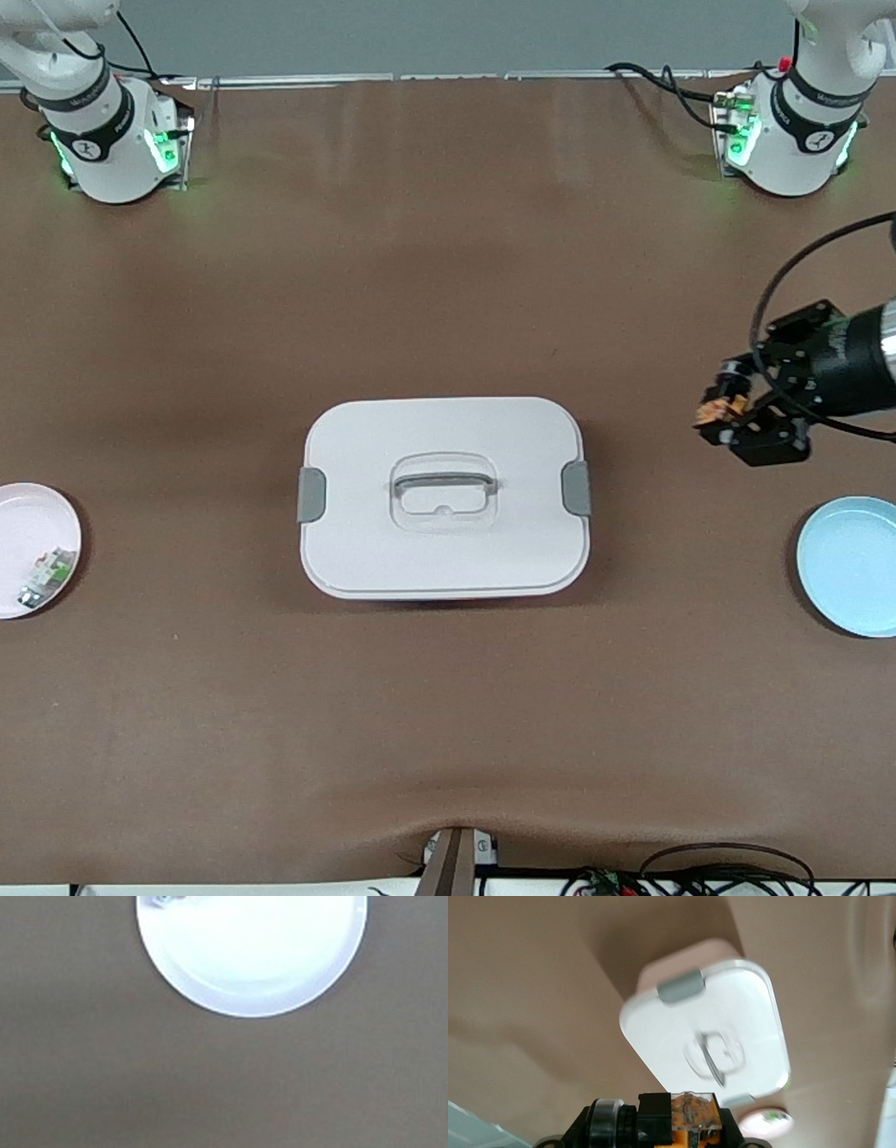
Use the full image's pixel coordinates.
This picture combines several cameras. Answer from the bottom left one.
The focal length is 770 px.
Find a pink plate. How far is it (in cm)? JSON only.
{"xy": [278, 928], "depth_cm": 62.8}
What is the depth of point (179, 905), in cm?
62.2
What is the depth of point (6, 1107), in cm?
65.6
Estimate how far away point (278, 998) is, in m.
0.63
